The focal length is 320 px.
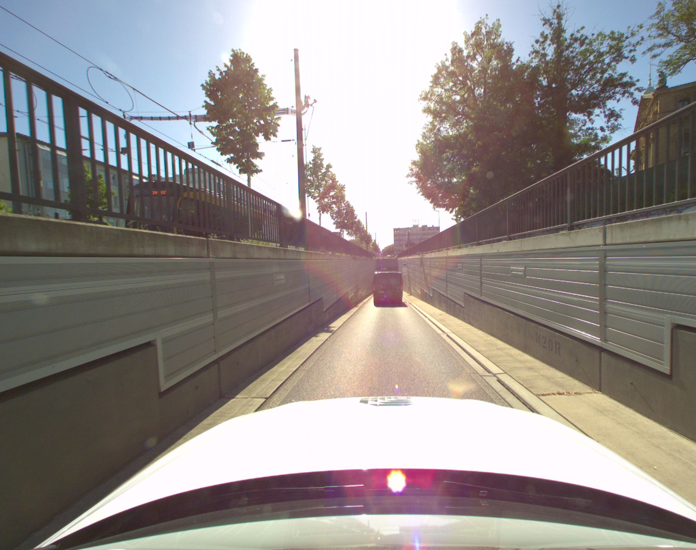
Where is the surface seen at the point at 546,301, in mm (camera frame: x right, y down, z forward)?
(3324, 439, 4963)

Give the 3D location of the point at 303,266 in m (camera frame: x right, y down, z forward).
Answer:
(-1.15, -0.22, 8.64)

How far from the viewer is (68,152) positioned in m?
2.69

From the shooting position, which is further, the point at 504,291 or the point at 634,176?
the point at 504,291

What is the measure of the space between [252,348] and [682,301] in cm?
539

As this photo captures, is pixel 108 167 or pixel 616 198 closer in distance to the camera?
pixel 108 167

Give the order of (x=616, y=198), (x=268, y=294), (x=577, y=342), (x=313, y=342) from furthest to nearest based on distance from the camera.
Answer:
(x=313, y=342) → (x=268, y=294) → (x=577, y=342) → (x=616, y=198)

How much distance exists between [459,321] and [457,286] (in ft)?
4.24

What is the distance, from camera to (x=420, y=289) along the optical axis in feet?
81.7

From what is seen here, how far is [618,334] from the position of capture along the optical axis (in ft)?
11.0

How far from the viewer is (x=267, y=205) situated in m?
6.83

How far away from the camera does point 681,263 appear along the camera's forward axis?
2544 millimetres

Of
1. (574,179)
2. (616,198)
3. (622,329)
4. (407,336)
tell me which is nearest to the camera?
(622,329)

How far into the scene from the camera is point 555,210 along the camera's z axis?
4975 mm

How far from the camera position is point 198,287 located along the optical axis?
154 inches

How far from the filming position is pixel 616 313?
337cm

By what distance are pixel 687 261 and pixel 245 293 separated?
5.29 meters

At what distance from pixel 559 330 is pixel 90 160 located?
19.4ft

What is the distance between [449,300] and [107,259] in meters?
12.2

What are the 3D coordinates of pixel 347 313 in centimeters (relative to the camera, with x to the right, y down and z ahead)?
(4, 183, 1544)

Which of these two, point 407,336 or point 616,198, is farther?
point 407,336

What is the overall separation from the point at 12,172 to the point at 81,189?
1.53 ft

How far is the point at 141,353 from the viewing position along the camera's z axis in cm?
302
